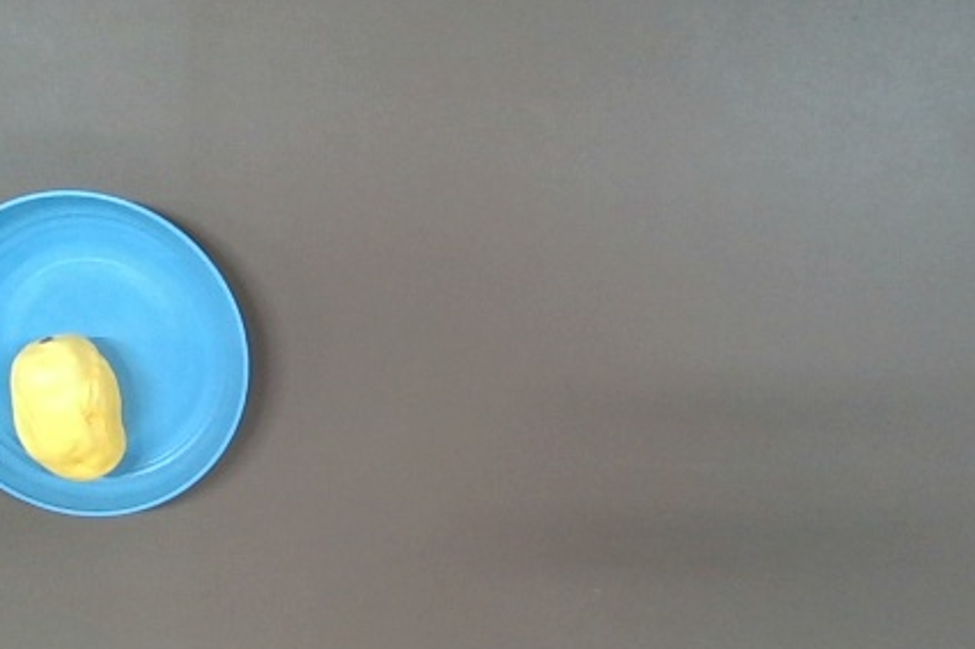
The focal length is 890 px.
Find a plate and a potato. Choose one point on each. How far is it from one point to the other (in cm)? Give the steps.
Plate: at (175, 315), depth ≈ 54.1 cm
Potato: at (72, 407), depth ≈ 51.2 cm
Offset in the image plane ≈ 7.7 cm
Depth offset = 54.1 − 51.2 = 2.9 cm
Total distance = √(offset in the image plane² + depth offset²) = √(7.7² + 2.9²) = 8.2 cm
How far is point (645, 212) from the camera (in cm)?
53.5
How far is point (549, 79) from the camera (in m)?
0.513
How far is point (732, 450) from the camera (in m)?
0.576
